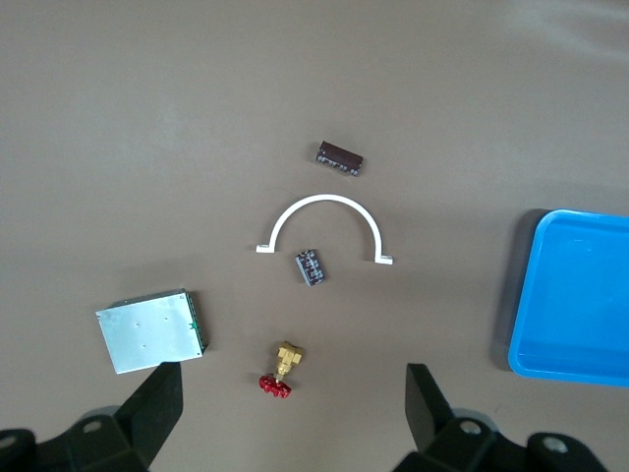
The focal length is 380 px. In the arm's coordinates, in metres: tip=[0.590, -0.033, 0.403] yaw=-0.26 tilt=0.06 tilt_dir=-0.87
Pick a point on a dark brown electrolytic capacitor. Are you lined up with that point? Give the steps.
Dark brown electrolytic capacitor: pixel (339, 158)
Going straight down, the gripper lands at: (297, 248)
Error right in the image ≈ 0.061 m
Error up in the image ≈ 0.128 m
Image right, in the arm's axes = (cos(yaw), sin(yaw)) = (cos(-0.26), sin(-0.26)) = (0.966, -0.257)
Image up, in the arm's axes = (-sin(yaw), cos(yaw)) = (0.257, 0.966)
Move = error right * image right + error up * image up = 0.061 * (0.966, -0.257) + 0.128 * (0.257, 0.966) = (0.092, 0.108) m
Goal = tip + move = (0.590, -0.033) + (0.092, 0.108) = (0.682, 0.075) m
Distance to move = sqrt(0.092^2 + 0.108^2) = 0.142 m
Lined up (within 0.02 m)? 0.142 >= 0.02, so no
